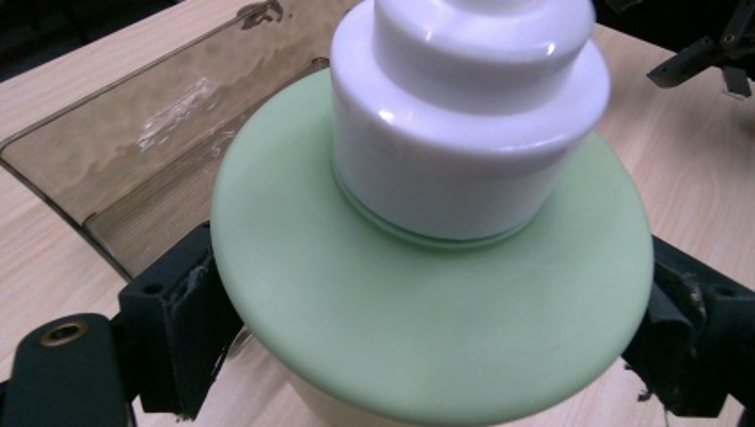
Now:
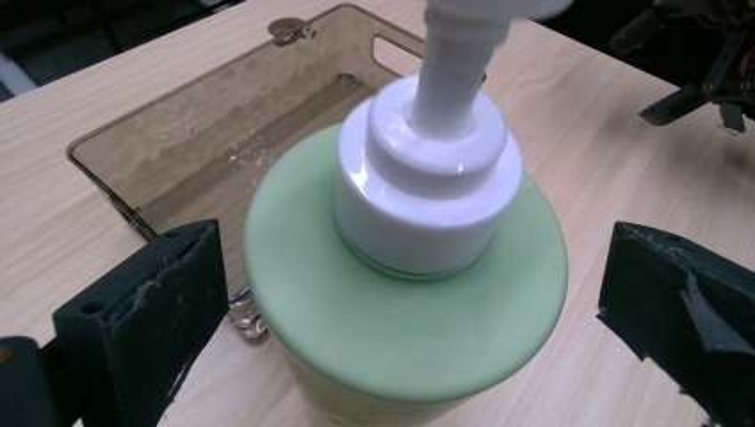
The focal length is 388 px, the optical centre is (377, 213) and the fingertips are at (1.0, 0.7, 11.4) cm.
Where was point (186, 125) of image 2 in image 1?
[141, 119]
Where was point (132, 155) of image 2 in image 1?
[80, 155]
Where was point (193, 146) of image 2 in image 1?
[153, 143]
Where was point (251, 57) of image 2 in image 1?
[211, 40]
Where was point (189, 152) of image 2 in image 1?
[149, 149]
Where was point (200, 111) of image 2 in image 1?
[156, 102]
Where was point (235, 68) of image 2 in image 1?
[193, 52]
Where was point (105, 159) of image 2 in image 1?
[46, 160]
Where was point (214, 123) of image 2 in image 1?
[175, 116]
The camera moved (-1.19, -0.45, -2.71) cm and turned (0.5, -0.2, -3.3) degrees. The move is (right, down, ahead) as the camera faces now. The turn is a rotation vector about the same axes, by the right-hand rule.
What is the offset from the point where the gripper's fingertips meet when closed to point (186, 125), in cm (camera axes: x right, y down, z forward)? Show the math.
Same point in image 1: (141, 119)
Lens distortion: small
With the camera's turn undone = (141, 119) rotated by (-0.5, 0.2, 3.3) degrees = (149, 109)
Disparity in x = 149 - 186 = -37 px
Pixels from centre = 149 - 377 = -228 px
Depth = (focal length × move right - pixels from centre × move ahead) / disparity = (388 × (-1.19) - (-228) × (-2.71)) / (-37) = (-461.72 - 617.88) / (-37) = -1079.6 / (-37) = 29.2 cm
Right of the camera = (x - centre x) × depth / focal length = (186 - 377) × 29.2 / 388 = -14.4 cm
Down from the camera = (y - centre y) × depth / focal length = (125 - 213) × 29.2 / 388 = -6.6 cm
Offset = (right, down, depth) - fingertips = (-14.4, -6.6, 29.2) - (1.0, 0.7, 11.4) = (-15.4, -7.3, 17.8) cm
Between the fingers? no
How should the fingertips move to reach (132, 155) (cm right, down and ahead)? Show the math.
Same point in image 1: (80, 155)
Lens distortion: small
With the camera's turn undone = (80, 155) rotated by (-0.5, 0.2, 3.3) degrees = (86, 142)
Disparity in x = 86 - 132 = -46 px
Pixels from centre = 86 - 377 = -291 px
Depth = (focal length × move right - pixels from centre × move ahead) / disparity = (388 × (-1.19) - (-291) × (-2.71)) / (-46) = (-461.72 - 788.61) / (-46) = -1250.33 / (-46) = 27.2 cm
Right of the camera = (x - centre x) × depth / focal length = (132 - 377) × 27.2 / 388 = -17.2 cm
Down from the camera = (y - centre y) × depth / focal length = (155 - 213) × 27.2 / 388 = -4.1 cm
Offset = (right, down, depth) - fingertips = (-17.2, -4.1, 27.2) - (1.0, 0.7, 11.4) = (-18.2, -4.8, 15.8) cm
Between the fingers? no
